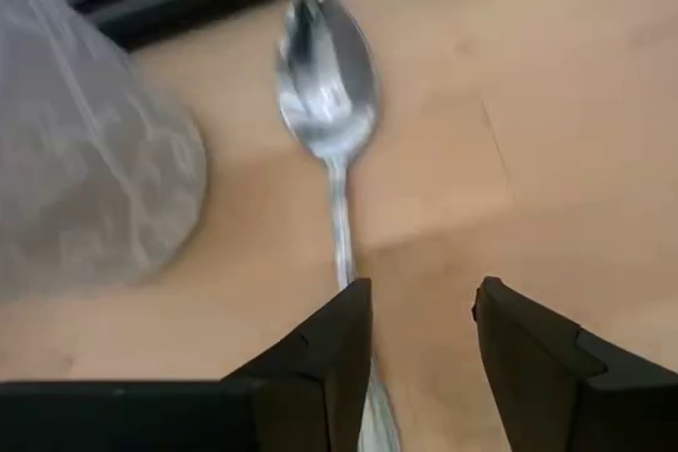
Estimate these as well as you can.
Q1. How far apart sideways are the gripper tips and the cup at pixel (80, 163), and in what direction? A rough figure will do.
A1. Estimate: 3 inches left.

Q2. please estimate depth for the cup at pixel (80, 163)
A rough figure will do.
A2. Its depth is about 4 inches.

